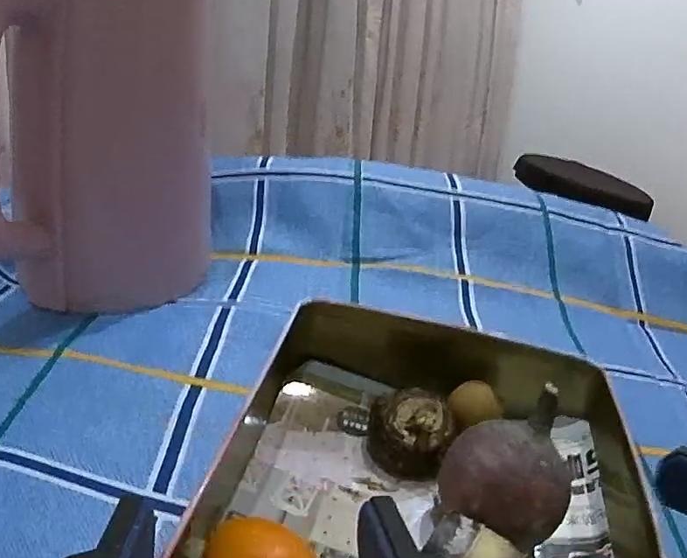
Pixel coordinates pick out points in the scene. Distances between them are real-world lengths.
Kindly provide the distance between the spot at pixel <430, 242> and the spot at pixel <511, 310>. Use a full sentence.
The straight-line distance between the spot at pixel <430, 242> and the spot at pixel <511, 310> is 8.0cm.
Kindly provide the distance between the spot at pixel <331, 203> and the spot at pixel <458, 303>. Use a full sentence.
The straight-line distance between the spot at pixel <331, 203> and the spot at pixel <458, 303> is 12.4cm.
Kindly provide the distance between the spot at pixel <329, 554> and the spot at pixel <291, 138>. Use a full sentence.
The straight-line distance between the spot at pixel <329, 554> and the spot at pixel <291, 138> is 133.0cm.
